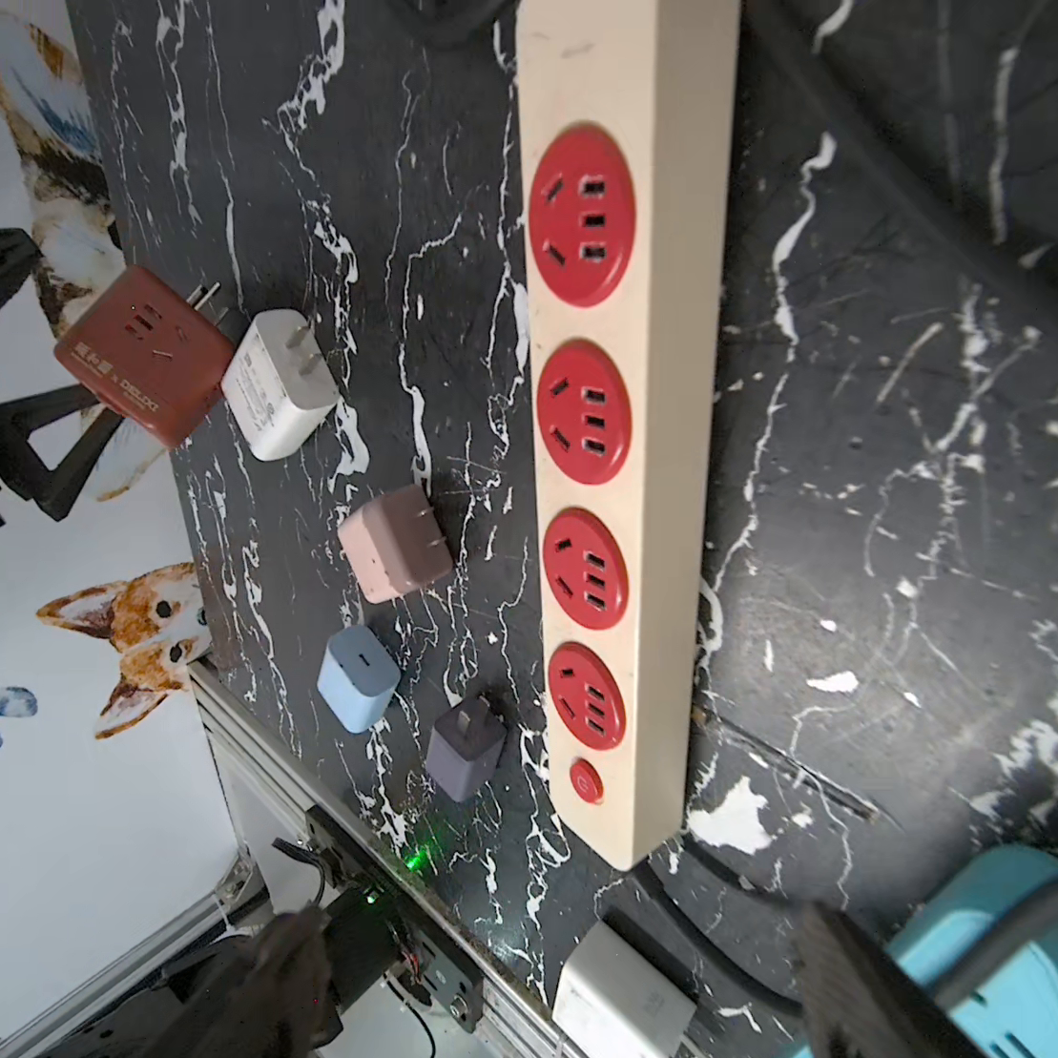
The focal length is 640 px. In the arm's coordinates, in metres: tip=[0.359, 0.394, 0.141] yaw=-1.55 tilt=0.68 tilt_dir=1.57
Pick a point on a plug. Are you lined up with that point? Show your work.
Plug: at (279, 382)
Where the gripper would land if lowered straight down: (848, 610)
Offset right in the image ≈ -0.250 m
Offset up in the image ≈ 0.035 m
Image right, in the arm's axes = (cos(yaw), sin(yaw)) = (cos(-1.55), sin(-1.55)) = (0.021, -1.000)
Image up, in the arm's axes = (-sin(yaw), cos(yaw)) = (1.000, 0.021)
Move = offset right · image right + offset up · image up = -0.250 · (0.021, -1.000) + 0.035 · (1.000, 0.021) = (0.030, 0.251) m
New position = tip + move = (0.359, 0.394) + (0.030, 0.251) = (0.389, 0.645) m
Length of the move = √(0.030² + 0.251²) = 0.253 m
Lined up (within 0.02 m)? 0.253 ≥ 0.02, so no
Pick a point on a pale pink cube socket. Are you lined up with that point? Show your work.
Pale pink cube socket: at (393, 544)
Where the gripper would land if lowered straight down: (848, 610)
Offset right in the image ≈ -0.179 m
Offset up in the image ≈ -0.021 m (measured in the arm's xy plane; from this camera angle, the point appears above the landing spot)
Image right, in the arm's axes = (cos(yaw), sin(yaw)) = (cos(-1.55), sin(-1.55)) = (0.021, -1.000)
Image up, in the arm's axes = (-sin(yaw), cos(yaw)) = (1.000, 0.021)
Move = offset right · image right + offset up · image up = -0.179 · (0.021, -1.000) + (-0.021) · (1.000, 0.021) = (-0.025, 0.179) m
New position = tip + move = (0.359, 0.394) + (-0.025, 0.179) = (0.334, 0.573) m
Length of the move = √((-0.025)² + 0.179²) = 0.181 m
Lined up (within 0.02 m)? 0.181 ≥ 0.02, so no
